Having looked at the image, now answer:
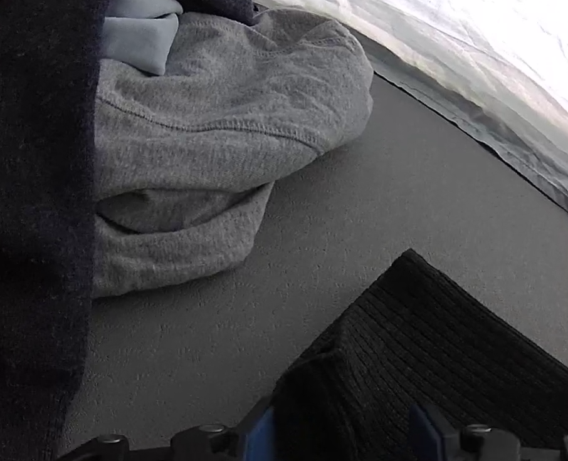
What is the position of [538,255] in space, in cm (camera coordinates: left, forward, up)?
(-15.7, 26.1, -1.2)

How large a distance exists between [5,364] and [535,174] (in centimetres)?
35.2

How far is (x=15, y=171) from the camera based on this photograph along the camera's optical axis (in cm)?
14.8

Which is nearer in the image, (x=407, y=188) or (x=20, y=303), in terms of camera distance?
(x=20, y=303)

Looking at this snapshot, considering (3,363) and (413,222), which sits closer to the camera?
(3,363)

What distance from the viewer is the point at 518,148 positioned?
0.33 metres

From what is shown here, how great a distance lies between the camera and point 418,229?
253 millimetres

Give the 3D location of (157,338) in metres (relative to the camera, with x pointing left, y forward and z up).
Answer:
(0.051, 0.178, -0.041)

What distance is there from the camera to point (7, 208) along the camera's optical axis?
0.475 feet

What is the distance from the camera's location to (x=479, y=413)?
0.15m

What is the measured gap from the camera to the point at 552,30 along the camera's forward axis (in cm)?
29.3

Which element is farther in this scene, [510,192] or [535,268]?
[510,192]

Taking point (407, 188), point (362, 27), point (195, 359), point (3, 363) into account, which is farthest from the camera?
point (362, 27)

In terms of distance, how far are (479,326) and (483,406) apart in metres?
0.03

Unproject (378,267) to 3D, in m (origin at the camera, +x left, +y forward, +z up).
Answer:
(-0.046, 0.227, -0.018)

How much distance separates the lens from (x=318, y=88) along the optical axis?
239 mm

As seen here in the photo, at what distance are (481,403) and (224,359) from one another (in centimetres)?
10.0

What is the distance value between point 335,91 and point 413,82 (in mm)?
174

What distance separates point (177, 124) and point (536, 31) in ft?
0.92

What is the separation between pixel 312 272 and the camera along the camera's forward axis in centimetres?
21.8

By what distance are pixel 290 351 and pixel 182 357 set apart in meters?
0.04

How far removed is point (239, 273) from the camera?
20.9 cm

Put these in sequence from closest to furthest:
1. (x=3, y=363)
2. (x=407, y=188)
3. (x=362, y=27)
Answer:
(x=3, y=363), (x=407, y=188), (x=362, y=27)
